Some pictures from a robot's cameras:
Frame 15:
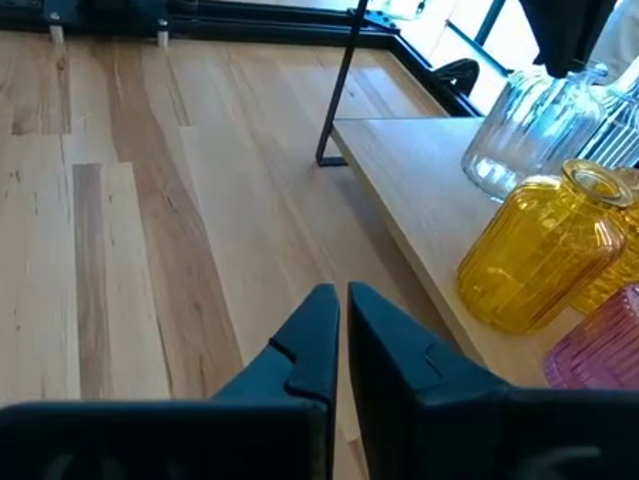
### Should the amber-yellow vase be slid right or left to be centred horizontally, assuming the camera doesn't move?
Left.

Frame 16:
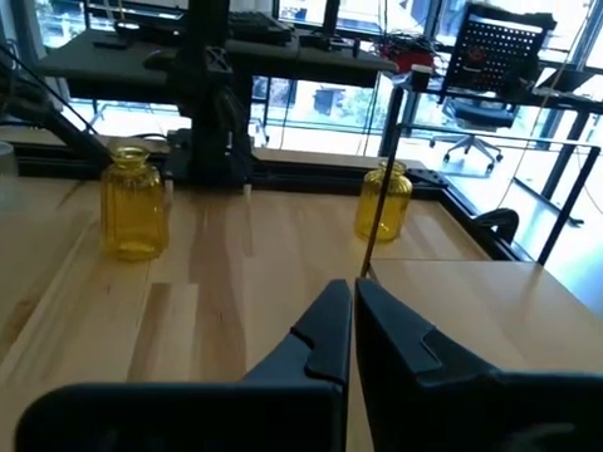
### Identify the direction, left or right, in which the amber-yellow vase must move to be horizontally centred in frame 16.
Right.

